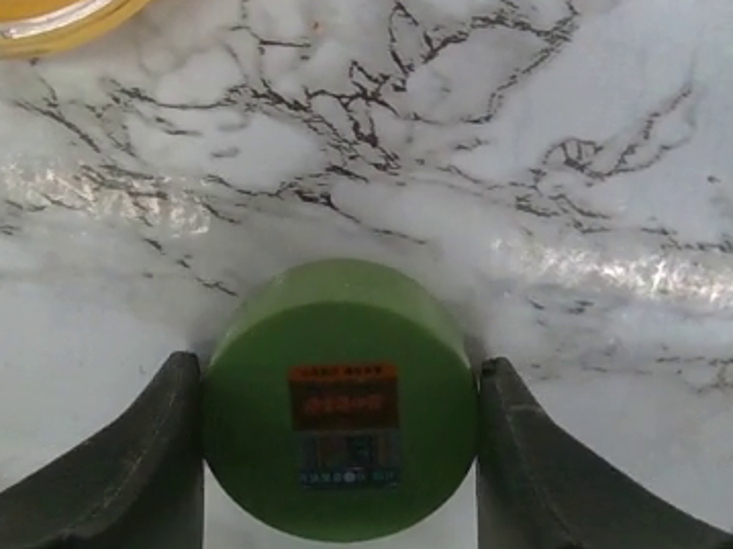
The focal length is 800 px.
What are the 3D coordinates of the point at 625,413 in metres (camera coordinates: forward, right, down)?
(0.158, 0.052, 0.028)

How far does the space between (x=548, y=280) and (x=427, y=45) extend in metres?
0.048

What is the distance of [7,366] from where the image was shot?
154 mm

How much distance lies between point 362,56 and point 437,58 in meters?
0.013

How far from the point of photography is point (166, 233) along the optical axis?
0.144m

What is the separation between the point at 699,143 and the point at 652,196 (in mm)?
12

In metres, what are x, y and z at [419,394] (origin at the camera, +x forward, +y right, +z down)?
(0.134, 0.009, 0.020)

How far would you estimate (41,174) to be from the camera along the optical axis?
0.141 m

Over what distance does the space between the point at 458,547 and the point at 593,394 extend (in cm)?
4.4

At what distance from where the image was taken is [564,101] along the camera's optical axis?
137 millimetres

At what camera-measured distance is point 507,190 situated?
14.2cm

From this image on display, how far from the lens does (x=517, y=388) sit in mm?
127

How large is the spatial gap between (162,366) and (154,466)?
46 millimetres

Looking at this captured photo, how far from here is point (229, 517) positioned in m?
0.166

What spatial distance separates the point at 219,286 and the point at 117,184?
2.5 cm

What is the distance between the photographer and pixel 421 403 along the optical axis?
0.442 feet

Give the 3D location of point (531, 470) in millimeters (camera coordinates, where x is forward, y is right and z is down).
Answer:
(92, 19, 23)

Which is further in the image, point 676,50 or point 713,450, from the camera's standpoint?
point 713,450

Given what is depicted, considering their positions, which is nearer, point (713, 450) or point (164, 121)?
point (164, 121)

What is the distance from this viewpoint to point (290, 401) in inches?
5.30
